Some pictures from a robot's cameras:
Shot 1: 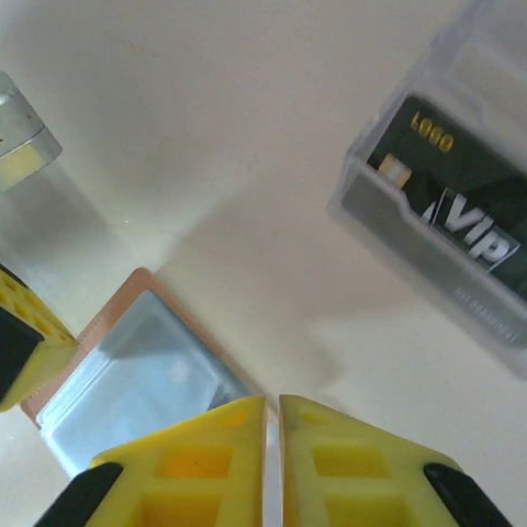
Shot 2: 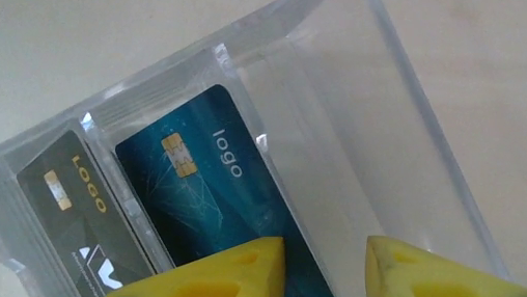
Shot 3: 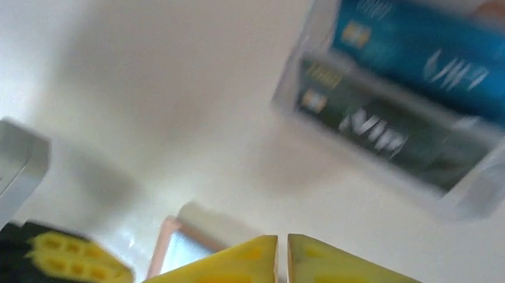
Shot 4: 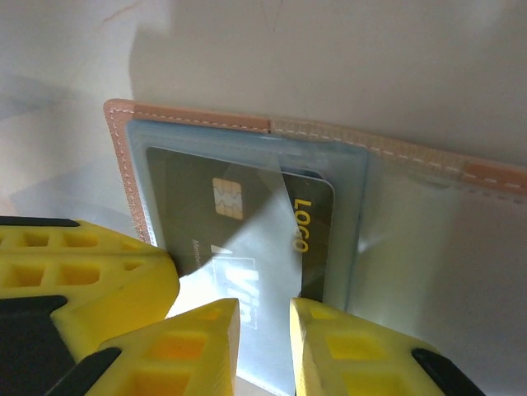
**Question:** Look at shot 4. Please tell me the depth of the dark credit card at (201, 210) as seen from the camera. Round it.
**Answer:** 4 in.

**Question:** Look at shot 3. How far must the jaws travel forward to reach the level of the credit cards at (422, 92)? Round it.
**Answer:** 3 in.

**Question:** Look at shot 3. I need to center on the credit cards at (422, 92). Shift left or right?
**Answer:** Right.

